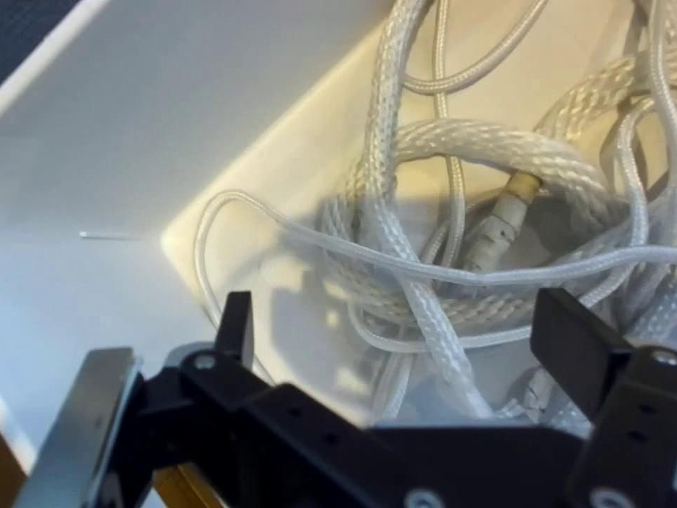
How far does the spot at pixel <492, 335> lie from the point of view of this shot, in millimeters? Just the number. 266
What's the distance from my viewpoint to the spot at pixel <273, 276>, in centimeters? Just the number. 29.3
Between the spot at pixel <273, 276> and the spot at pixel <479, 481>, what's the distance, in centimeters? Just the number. 22.0
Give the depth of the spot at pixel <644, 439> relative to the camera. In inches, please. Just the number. 3.4
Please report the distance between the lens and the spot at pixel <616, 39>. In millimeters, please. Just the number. 275
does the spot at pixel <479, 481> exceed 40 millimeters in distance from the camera yes
